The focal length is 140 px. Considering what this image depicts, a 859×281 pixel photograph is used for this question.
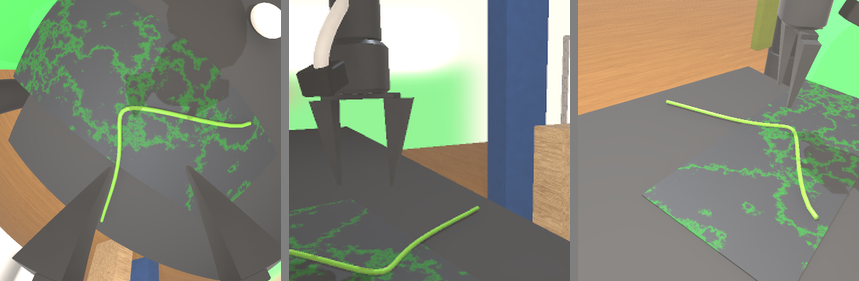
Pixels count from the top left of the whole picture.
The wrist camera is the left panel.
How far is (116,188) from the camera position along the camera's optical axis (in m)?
0.241

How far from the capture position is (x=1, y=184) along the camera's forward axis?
1.283 m

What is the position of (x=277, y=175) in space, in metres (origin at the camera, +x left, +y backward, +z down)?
(-0.307, -0.216, 0.080)

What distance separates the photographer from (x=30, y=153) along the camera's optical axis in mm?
233

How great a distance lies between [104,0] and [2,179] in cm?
219.8

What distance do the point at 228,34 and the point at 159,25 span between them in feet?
0.334

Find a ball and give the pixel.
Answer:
(263, 26)

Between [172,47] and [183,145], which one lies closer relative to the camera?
[172,47]

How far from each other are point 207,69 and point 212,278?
913mm

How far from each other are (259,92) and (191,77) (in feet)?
0.402

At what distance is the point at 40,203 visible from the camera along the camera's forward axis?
1.273m

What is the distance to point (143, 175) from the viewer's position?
0.226m

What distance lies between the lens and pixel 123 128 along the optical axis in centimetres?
20.2

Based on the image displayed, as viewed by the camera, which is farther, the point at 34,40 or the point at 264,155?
the point at 264,155

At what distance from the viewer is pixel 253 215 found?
25.8cm

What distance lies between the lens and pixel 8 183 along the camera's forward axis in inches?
49.16

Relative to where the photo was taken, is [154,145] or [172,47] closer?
[172,47]

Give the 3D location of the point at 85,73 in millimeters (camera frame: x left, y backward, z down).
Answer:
(79, -179, -93)
